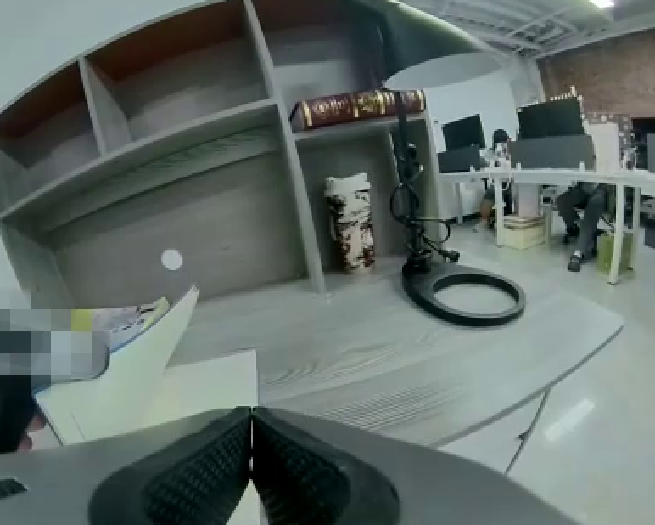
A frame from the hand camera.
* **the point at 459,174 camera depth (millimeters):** 3356
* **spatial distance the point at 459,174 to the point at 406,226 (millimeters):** 3517
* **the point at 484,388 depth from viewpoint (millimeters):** 207
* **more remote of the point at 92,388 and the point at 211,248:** point at 211,248
